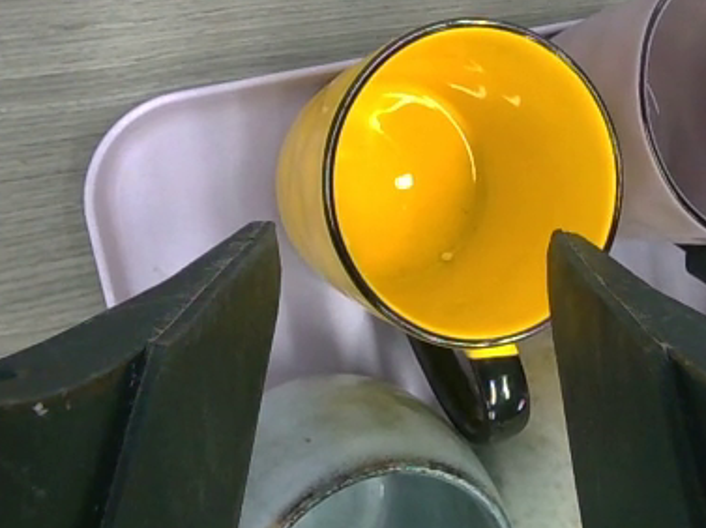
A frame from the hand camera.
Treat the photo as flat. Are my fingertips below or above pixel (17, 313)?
above

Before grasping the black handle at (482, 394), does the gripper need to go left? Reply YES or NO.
NO

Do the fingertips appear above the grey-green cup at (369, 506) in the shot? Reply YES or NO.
YES

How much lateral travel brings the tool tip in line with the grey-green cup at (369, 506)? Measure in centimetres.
left by 1.5 centimetres

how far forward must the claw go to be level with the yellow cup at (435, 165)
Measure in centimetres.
9.0 centimetres

